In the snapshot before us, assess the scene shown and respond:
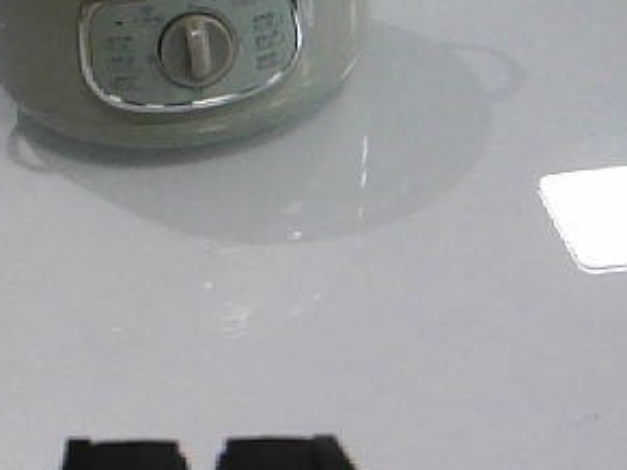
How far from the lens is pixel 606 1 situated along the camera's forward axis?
764mm

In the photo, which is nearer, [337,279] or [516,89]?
[337,279]

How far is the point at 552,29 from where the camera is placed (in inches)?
28.93

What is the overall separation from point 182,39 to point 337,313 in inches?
6.49

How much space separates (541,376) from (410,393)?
59mm

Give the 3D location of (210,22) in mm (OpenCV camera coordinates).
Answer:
(-54, -111, 550)

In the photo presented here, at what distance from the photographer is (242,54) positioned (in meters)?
0.569

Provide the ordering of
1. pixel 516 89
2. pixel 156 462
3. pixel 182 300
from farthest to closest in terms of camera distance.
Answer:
pixel 516 89 → pixel 182 300 → pixel 156 462

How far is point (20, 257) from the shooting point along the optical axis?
564mm

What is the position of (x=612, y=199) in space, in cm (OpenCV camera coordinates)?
(15.9, -1.9, 59.3)

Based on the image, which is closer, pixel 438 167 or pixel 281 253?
pixel 281 253

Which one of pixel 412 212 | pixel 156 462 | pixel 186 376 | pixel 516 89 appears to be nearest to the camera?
pixel 156 462

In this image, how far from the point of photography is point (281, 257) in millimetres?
557

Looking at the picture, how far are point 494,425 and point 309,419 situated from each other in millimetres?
78

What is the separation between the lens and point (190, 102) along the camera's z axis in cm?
57.6

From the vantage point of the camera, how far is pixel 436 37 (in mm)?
732

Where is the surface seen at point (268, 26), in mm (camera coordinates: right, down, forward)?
(-24, -111, 569)

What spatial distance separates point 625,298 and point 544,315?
0.137 feet

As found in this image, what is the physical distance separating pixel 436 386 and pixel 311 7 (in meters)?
0.228

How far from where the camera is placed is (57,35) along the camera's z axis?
1.858ft

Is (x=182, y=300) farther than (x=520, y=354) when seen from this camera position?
Yes

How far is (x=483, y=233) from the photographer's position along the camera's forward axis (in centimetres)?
57.0

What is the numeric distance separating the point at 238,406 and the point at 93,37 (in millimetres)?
215
